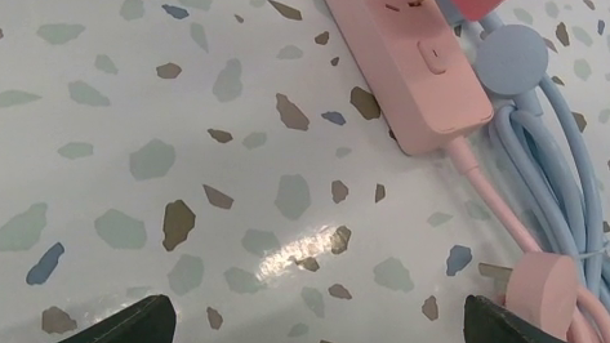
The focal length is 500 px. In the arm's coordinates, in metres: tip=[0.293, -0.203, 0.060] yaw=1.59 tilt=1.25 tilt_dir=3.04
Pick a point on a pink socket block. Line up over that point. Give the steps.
Pink socket block: at (432, 98)
Where the gripper would land: (272, 336)
Error right in the image ≈ 0.061 m
Error up in the image ≈ 0.107 m
Image right, in the arm's axes = (cos(yaw), sin(yaw)) = (cos(1.59), sin(1.59)) = (-0.019, 1.000)
Image up, in the arm's axes = (-sin(yaw), cos(yaw)) = (-1.000, -0.019)
Move = error right × image right + error up × image up = 0.061 × (-0.019, 1.000) + 0.107 × (-1.000, -0.019) = (-0.108, 0.059) m
Goal = tip + move = (0.293, -0.203) + (-0.108, 0.059) = (0.185, -0.144) m
Length of the move = √((-0.108)² + 0.059²) = 0.123 m
Lined up before moving (within 0.02 m)? 0.123 ≥ 0.02, so no
